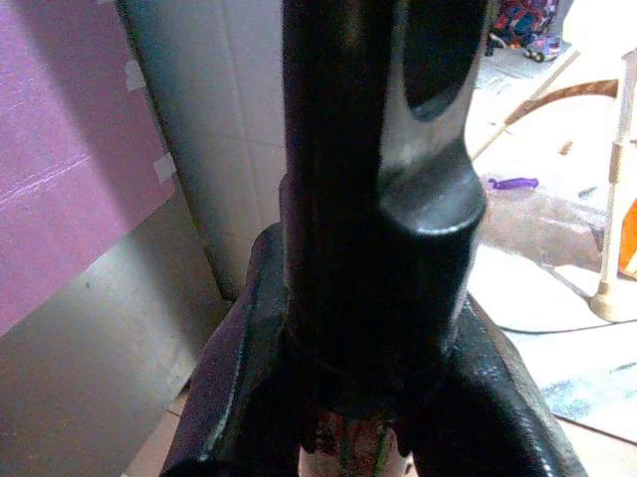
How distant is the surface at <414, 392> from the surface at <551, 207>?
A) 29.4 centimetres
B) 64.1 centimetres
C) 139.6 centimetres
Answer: C) 139.6 centimetres
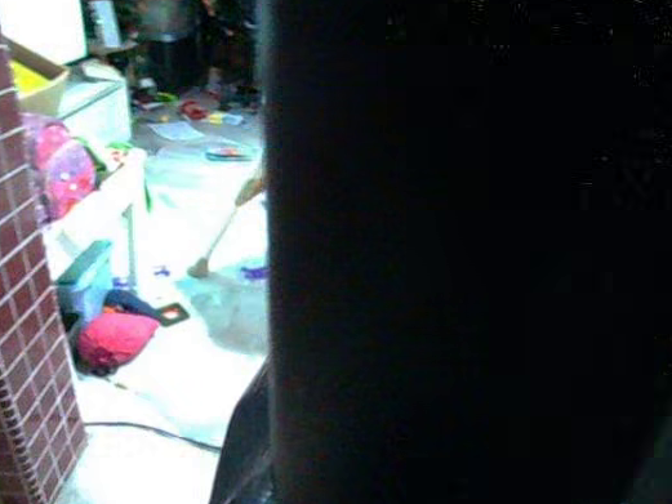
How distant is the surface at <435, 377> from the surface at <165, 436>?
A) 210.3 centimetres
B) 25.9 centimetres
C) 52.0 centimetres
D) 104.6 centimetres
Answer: D) 104.6 centimetres
